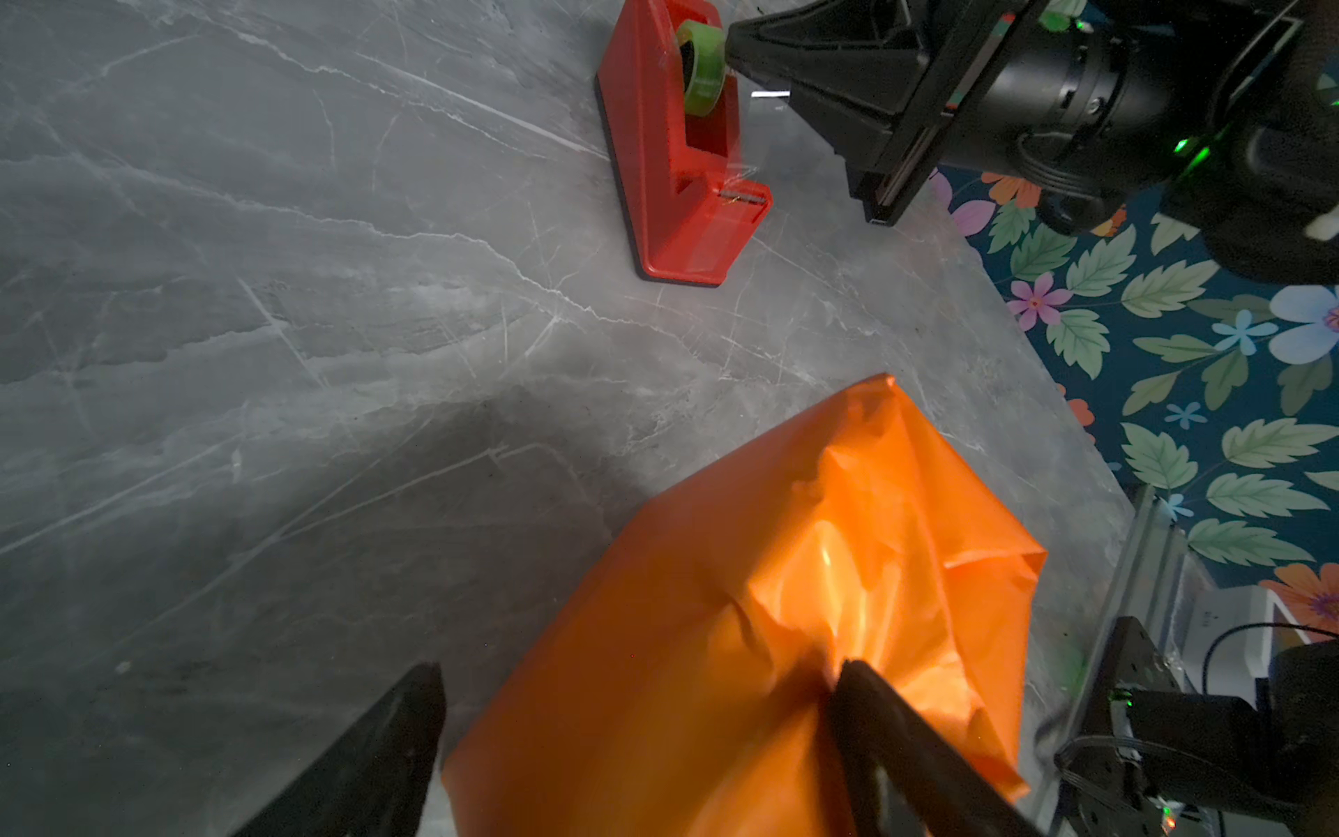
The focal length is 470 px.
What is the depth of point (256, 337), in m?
0.18
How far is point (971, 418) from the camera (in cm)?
41.5
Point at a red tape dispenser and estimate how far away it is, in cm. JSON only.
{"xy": [667, 91], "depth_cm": 24.2}
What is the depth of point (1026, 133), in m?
0.20
